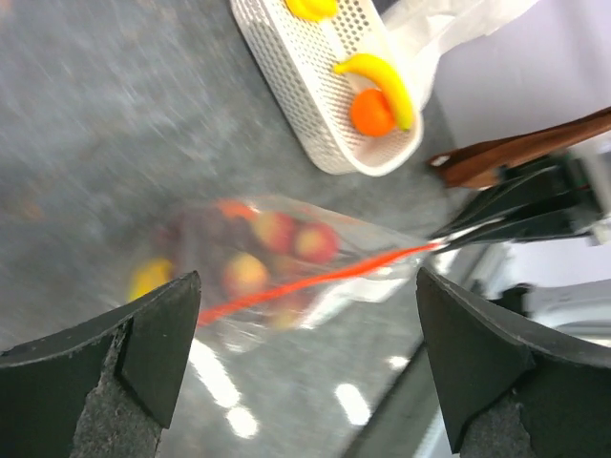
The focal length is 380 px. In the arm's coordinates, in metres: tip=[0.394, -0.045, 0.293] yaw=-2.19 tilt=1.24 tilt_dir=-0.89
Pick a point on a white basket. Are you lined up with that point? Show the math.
White basket: pixel (297, 95)
Where the gripper would land if lowered vertically: (128, 309)
Error right in the picture ≈ 0.163 m
Error up in the picture ≈ 0.282 m
Picture right, in the arm's axes = (cos(yaw), sin(yaw)) = (cos(-2.19), sin(-2.19)) = (-0.580, -0.814)
Picture up, in the arm's axes = (-sin(yaw), cos(yaw)) = (0.814, -0.580)
Move = error right × picture right + error up × picture up = 0.163 × (-0.580, -0.814) + 0.282 × (0.814, -0.580) = (0.135, -0.296) m
New position = tip + move = (0.394, -0.045) + (0.135, -0.296) = (0.529, -0.341) m
Length of the move = √(0.135² + (-0.296)²) = 0.325 m
Lined up (within 0.02 m)? 0.325 ≥ 0.02, so no
